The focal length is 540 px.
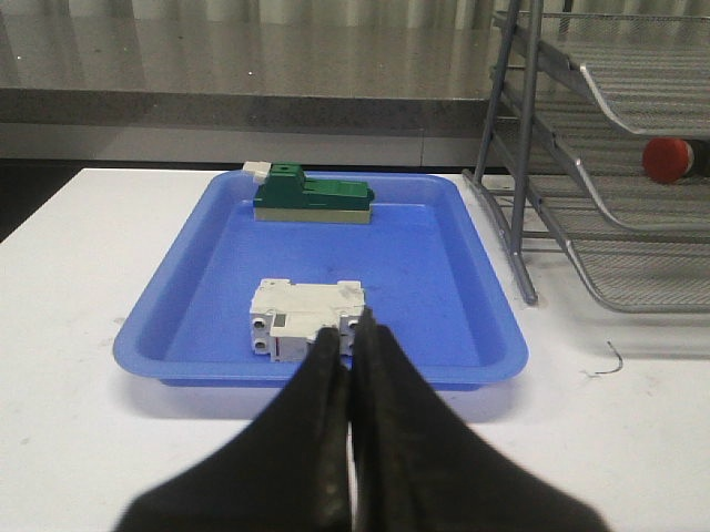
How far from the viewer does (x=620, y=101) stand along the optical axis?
0.39 metres

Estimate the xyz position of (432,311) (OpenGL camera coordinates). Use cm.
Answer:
(5.9, -5.5, -42.4)

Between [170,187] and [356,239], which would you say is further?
[170,187]

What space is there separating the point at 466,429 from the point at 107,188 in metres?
0.62

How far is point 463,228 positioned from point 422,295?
83mm

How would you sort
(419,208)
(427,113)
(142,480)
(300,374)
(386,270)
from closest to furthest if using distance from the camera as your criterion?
(300,374) → (142,480) → (386,270) → (419,208) → (427,113)

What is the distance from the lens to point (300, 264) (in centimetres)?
48.2

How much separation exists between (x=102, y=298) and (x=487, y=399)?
0.30 metres

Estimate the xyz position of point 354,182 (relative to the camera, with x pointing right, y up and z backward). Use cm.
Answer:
(-0.2, 6.2, -57.1)

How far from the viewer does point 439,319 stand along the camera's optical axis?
0.41m

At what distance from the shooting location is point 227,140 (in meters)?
0.67

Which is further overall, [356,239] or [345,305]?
[356,239]

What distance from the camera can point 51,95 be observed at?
0.63 metres

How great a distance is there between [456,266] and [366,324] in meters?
0.36

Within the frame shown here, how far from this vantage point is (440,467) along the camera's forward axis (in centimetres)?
6.7

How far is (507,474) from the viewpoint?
0.07 meters

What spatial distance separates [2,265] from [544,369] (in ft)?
1.47

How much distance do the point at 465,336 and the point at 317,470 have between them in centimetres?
34.5

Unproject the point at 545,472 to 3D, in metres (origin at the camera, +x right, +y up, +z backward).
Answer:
(0.104, -0.127, -0.302)

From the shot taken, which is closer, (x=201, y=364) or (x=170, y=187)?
(x=201, y=364)

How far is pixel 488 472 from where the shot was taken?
6.7cm

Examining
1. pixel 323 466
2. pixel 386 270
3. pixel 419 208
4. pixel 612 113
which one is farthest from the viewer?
pixel 419 208

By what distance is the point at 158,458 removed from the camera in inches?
11.88
